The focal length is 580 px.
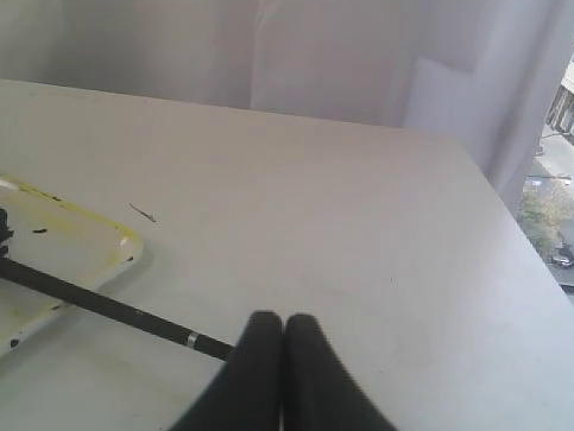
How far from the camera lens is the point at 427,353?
392 millimetres

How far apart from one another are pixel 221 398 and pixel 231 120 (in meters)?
0.640

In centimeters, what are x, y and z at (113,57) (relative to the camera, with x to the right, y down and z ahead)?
(-22.6, -20.6, 75.7)

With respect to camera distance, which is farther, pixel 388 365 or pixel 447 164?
pixel 447 164

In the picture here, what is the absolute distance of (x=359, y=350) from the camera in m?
0.383

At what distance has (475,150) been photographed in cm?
84.0

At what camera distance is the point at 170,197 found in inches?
20.59

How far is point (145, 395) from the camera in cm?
32.3

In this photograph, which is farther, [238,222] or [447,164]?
[447,164]

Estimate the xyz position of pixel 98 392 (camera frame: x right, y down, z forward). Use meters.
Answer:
(-0.101, 0.095, 0.319)

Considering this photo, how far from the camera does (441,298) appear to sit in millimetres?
444

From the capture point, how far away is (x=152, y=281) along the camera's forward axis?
41.0 cm

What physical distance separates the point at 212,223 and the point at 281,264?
0.253 ft

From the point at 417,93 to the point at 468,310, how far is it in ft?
1.399

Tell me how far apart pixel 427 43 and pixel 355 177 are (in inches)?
10.21

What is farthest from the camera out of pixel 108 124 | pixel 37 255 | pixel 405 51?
pixel 405 51

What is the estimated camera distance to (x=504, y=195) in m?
0.859

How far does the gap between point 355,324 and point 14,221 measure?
273 mm

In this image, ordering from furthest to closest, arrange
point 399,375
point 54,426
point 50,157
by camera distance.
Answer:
point 50,157, point 399,375, point 54,426

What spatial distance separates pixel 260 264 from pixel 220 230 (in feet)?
0.178

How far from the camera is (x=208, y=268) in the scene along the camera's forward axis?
433 millimetres

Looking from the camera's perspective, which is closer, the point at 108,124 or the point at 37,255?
the point at 37,255

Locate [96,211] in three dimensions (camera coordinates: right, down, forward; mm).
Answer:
(-158, -3, 489)
